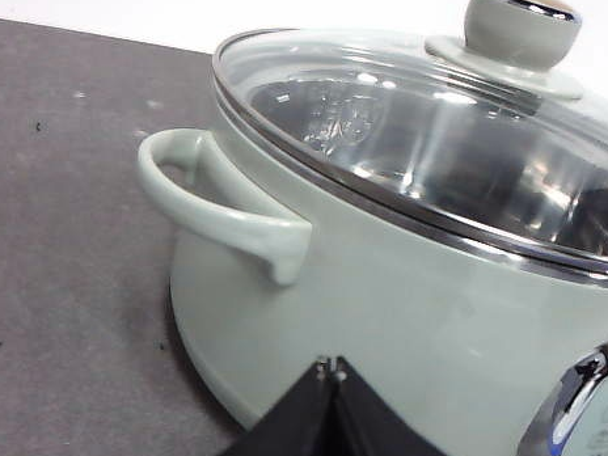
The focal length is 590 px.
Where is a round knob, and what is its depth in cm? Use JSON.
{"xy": [518, 26], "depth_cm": 23.0}
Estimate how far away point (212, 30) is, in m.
0.72
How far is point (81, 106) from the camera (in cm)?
51.0
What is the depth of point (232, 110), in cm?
21.3
